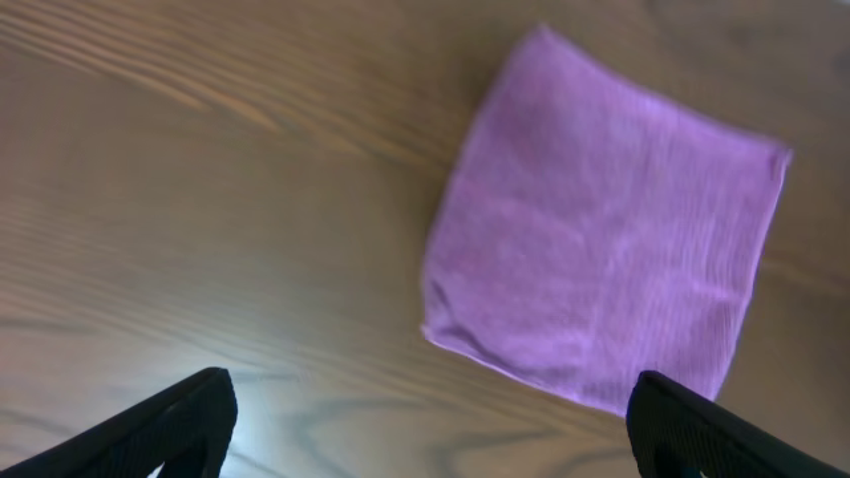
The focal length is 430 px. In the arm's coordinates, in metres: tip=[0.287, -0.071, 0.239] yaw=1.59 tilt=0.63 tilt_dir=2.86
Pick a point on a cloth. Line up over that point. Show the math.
Cloth: pixel (600, 230)
Going straight down, the gripper lands at: (360, 326)
Offset right in the picture ≈ 0.211 m
Offset up in the picture ≈ 0.084 m
Picture right, in the arm's axes = (cos(yaw), sin(yaw)) = (cos(1.59), sin(1.59)) = (-0.019, 1.000)
Picture up, in the arm's axes = (-sin(yaw), cos(yaw)) = (-1.000, -0.019)
Move = offset right × picture right + offset up × picture up = 0.211 × (-0.019, 1.000) + 0.084 × (-1.000, -0.019) = (-0.088, 0.209) m
New position = tip + move = (0.287, -0.071) + (-0.088, 0.209) = (0.199, 0.138) m
Distance to move = √((-0.088)² + 0.209²) = 0.227 m
Lined up before moving (within 0.02 m)? 0.227 ≥ 0.02, so no
